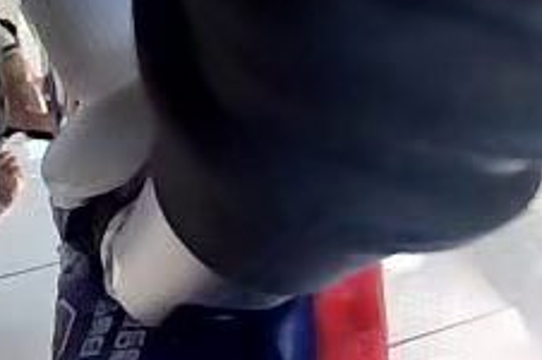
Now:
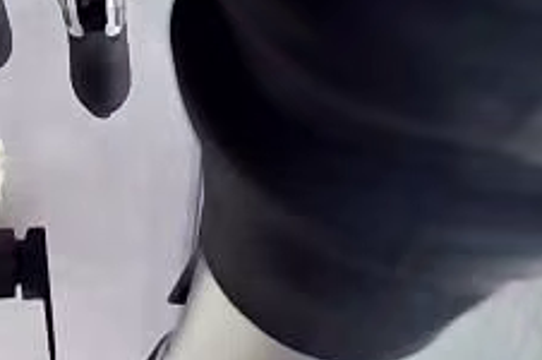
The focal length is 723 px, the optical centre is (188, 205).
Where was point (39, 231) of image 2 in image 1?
out of view
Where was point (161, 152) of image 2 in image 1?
out of view
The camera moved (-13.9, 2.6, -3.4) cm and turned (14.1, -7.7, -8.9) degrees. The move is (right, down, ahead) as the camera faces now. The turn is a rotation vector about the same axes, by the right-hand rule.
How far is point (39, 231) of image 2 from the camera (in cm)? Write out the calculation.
Match in image 1: out of view, so can't triangulate
Depth by eye: about 51.5 cm
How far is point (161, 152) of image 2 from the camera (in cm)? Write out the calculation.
Match in image 1: out of view, so can't triangulate
Depth by eye: about 55.9 cm
